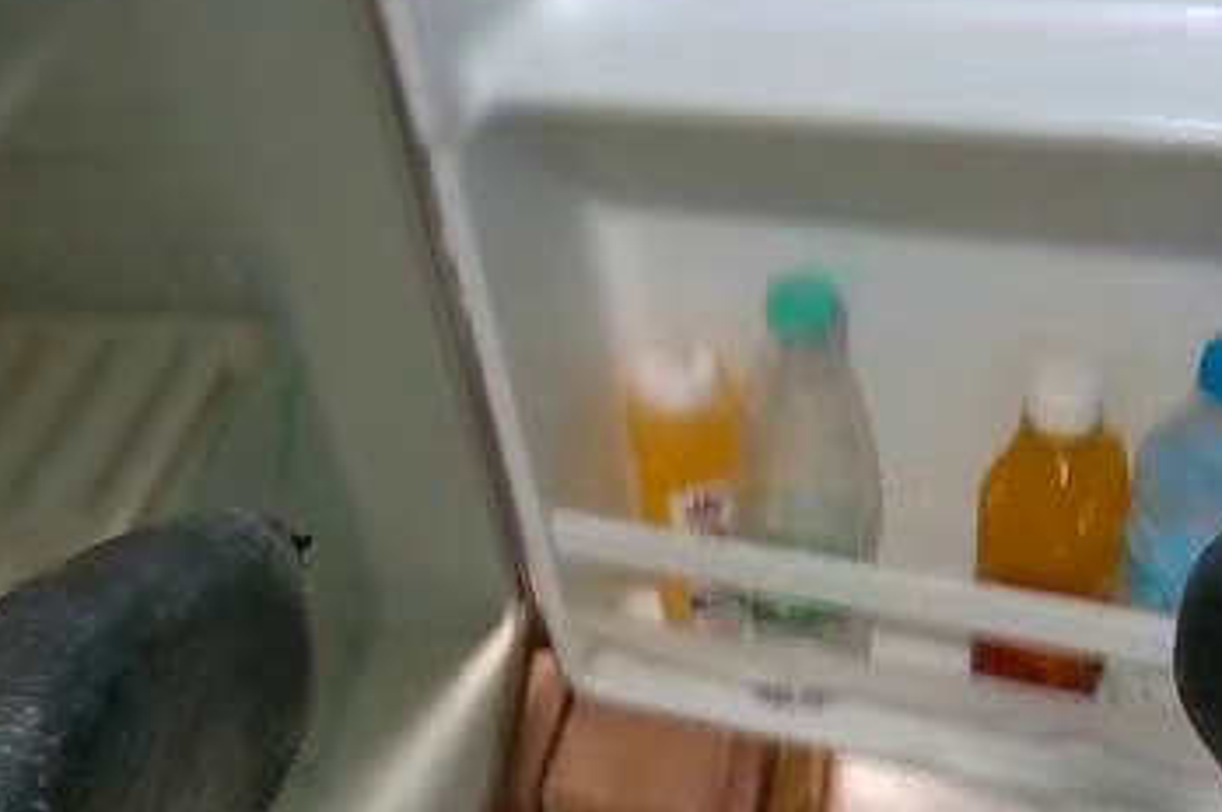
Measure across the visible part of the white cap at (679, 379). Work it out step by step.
Real span ≈ 3.9 cm
Opposite edges: (632, 379), (719, 379)
Apparent span = 719 - 632 = 87 px
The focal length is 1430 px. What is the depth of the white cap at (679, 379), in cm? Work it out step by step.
Depth = focal length × real span / apparent span = 1430 × 3.9 / 87 = 64.1 cm
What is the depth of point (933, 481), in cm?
63.2
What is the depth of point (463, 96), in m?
0.51
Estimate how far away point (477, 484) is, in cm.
68.0
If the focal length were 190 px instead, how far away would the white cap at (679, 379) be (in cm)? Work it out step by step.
Depth = focal length × real span / apparent span = 190 × 3.9 / 87 = 8.5 cm
